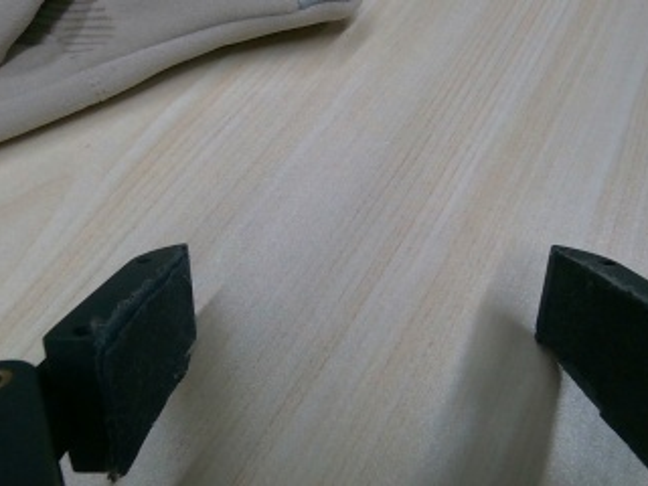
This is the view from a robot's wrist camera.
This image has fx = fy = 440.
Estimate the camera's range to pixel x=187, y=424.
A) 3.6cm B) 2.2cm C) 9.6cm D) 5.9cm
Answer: C
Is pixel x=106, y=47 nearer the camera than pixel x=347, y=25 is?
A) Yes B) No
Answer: A
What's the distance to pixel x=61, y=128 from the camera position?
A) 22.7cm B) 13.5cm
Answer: B
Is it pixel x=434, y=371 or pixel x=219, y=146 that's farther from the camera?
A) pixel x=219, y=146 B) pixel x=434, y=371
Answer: A
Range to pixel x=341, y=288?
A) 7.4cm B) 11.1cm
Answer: B
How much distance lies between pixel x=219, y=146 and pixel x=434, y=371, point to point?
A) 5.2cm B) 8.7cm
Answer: B
